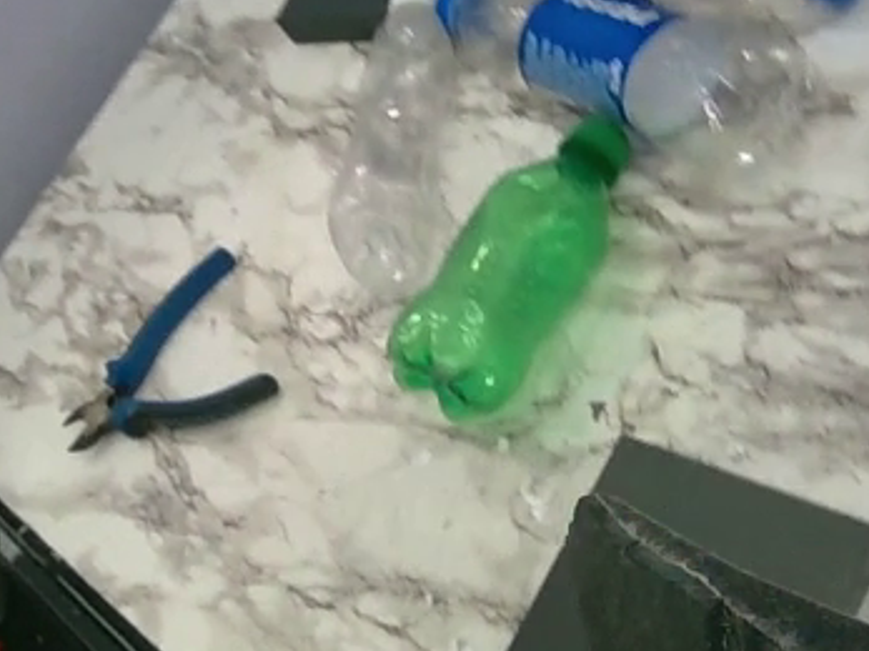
Prompt: For a two-finger grasp, how wide is the green plastic bottle, in m?
Response: 0.059

Prompt: How far from the camera would you say the blue label located at (x=584, y=36) is, in m?
Response: 0.451

Prompt: Report the depth value at the green plastic bottle. (Unit: m)
Response: 0.422

